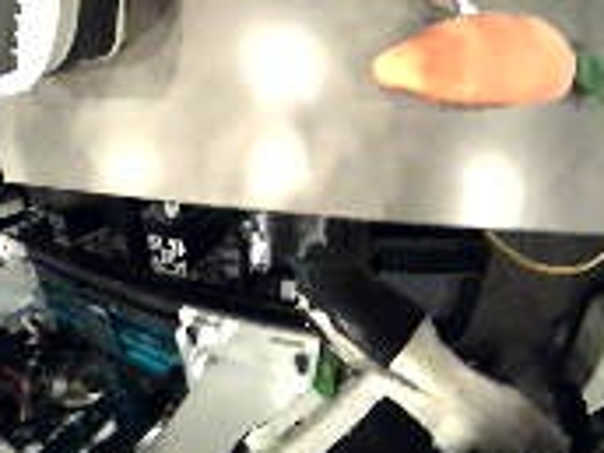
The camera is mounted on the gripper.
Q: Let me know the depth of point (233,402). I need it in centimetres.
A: 20.4 centimetres.
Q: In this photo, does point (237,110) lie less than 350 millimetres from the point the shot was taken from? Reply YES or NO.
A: YES
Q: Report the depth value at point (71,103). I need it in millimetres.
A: Depth: 243 millimetres.
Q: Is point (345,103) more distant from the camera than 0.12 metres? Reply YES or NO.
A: YES
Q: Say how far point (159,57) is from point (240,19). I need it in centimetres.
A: Looks like 9.5 centimetres.
